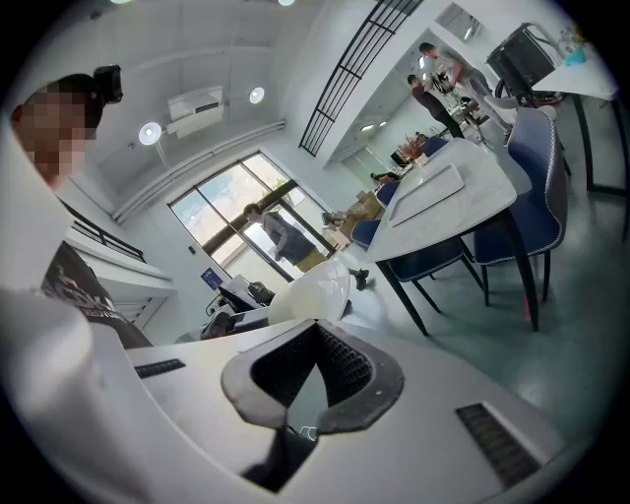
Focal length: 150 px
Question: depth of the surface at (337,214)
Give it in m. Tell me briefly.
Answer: The distance from the camera to the surface at (337,214) is 3.92 meters.

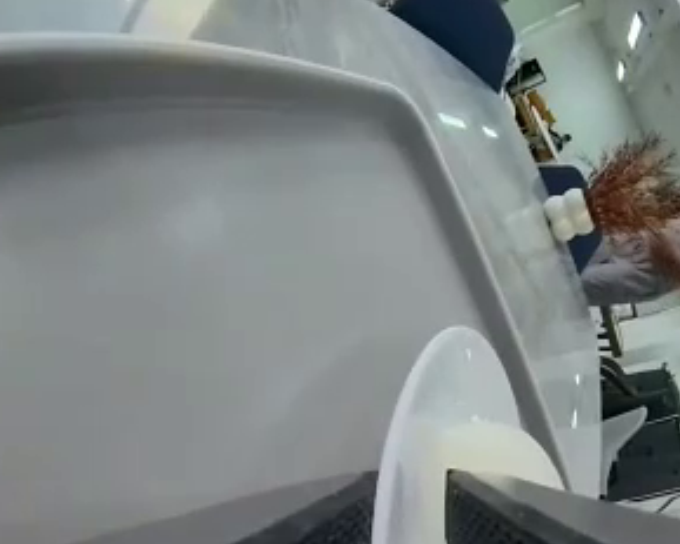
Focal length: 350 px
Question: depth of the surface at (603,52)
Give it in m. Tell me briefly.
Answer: The distance from the camera to the surface at (603,52) is 3.61 meters.

